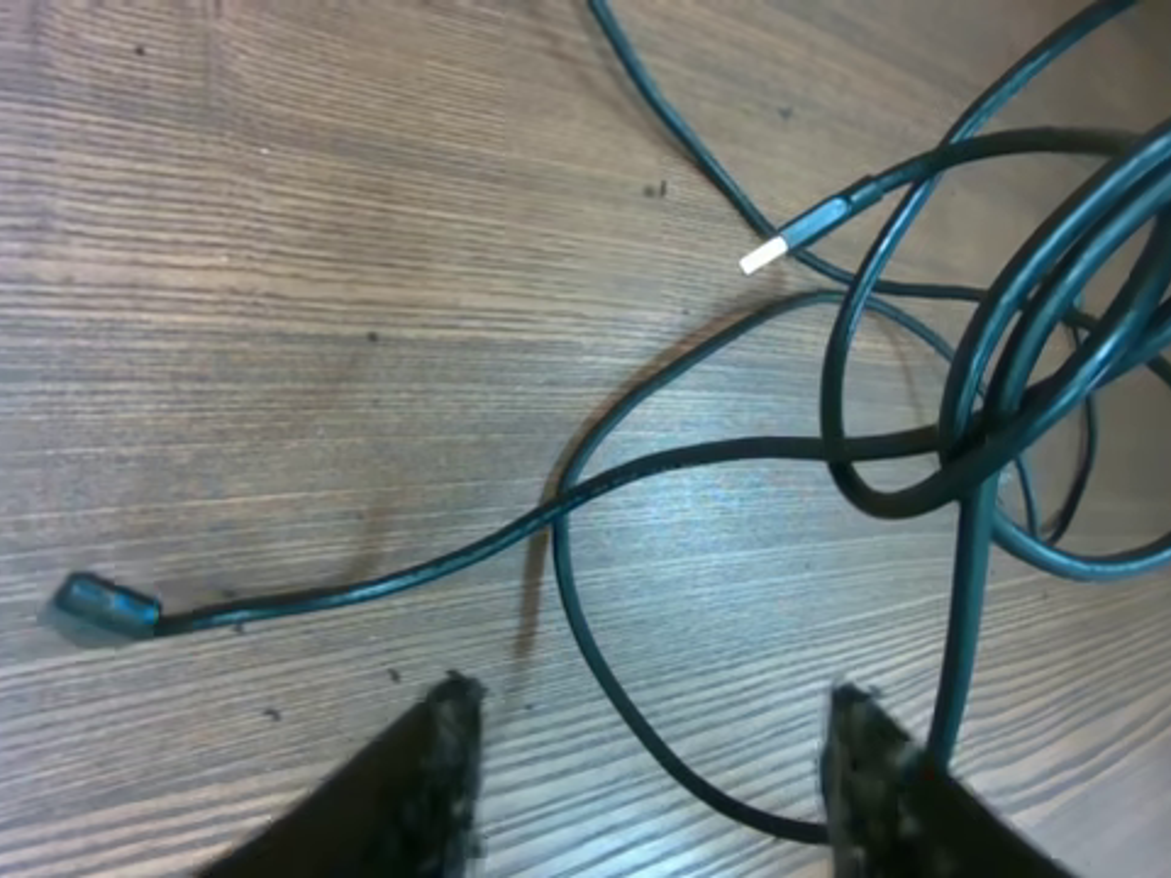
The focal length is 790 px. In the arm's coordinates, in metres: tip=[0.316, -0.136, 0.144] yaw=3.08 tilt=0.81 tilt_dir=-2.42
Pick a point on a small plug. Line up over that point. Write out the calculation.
Small plug: at (101, 606)
Spot straight below the gripper: (323, 592)
Gap right in the picture ≈ -0.052 m
Gap up in the picture ≈ -0.001 m
Picture right, in the arm's axes = (cos(yaw), sin(yaw)) = (cos(3.08), sin(3.08)) = (-0.998, 0.062)
Picture up, in the arm's axes = (-sin(yaw), cos(yaw)) = (-0.062, -0.998)
Move = gap right × picture right + gap up × picture up = -0.052 × (-0.998, 0.062) + (-0.001) × (-0.062, -0.998) = (0.052, -0.002) m
New position = tip + move = (0.316, -0.136) + (0.052, -0.002) = (0.368, -0.138) m
Length of the move = √(0.052² + (-0.002)²) = 0.052 m
Lined up to begin with (within 0.02 m)? 0.052 ≥ 0.02, so no
